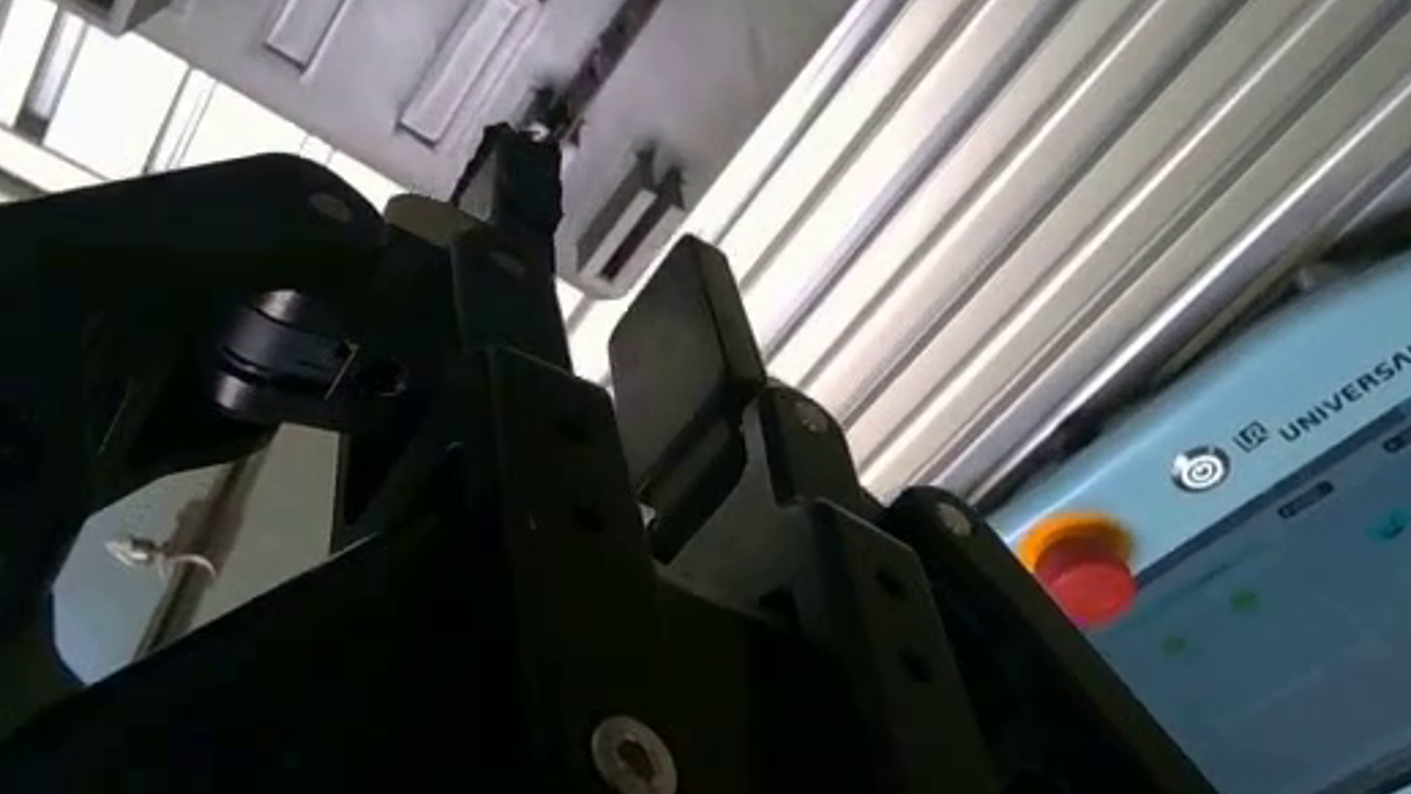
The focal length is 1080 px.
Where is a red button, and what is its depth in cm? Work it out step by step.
Pixel: (1082, 568)
Edge pixels: (1060, 540), (1121, 614)
Apparent size = √((1121 − 1060)² + (614 − 540)²) = 96 px
Physical size ≈ 3.0 cm
Distance from the camera = focal length × physical size ÷ apparent size = 1080 × 3.0 ÷ 96 = 33.8 cm
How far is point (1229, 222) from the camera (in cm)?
33.1
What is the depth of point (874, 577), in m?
0.089
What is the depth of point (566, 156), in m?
0.317
